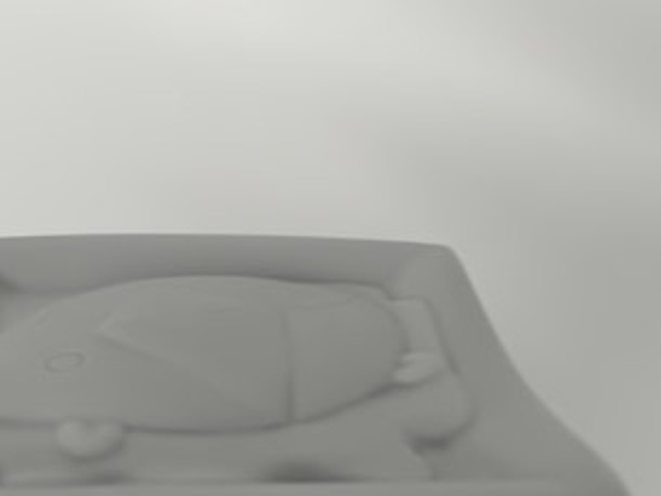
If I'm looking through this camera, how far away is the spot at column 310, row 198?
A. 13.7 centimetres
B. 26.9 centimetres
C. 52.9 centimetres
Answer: B
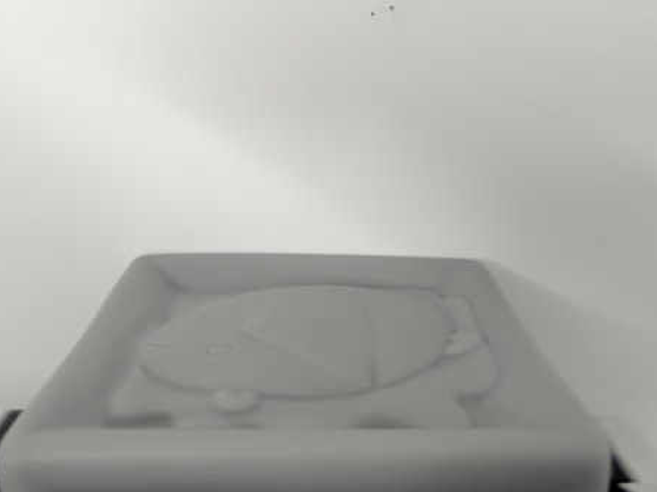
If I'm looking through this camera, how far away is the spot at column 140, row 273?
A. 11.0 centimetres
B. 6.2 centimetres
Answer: A
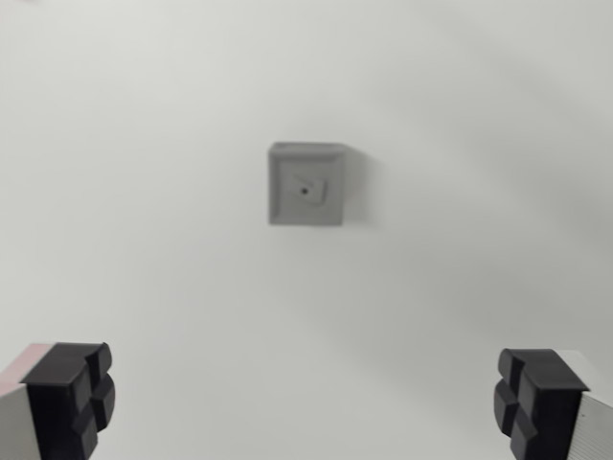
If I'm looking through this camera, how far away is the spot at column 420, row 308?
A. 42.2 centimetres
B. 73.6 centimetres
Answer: A
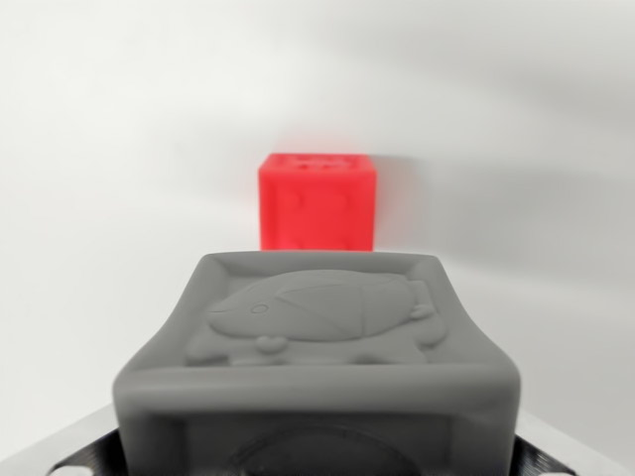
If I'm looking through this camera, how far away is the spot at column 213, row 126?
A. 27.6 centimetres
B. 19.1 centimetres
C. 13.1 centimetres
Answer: A
